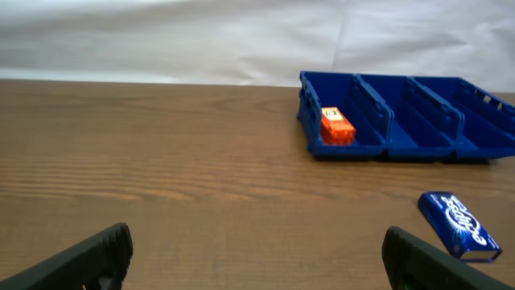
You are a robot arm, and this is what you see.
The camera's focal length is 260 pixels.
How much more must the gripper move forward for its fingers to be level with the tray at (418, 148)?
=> approximately 10.7 in
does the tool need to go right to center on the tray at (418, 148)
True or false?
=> true
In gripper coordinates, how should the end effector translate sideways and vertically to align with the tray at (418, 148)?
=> right by 8.7 in, then down by 3.7 in
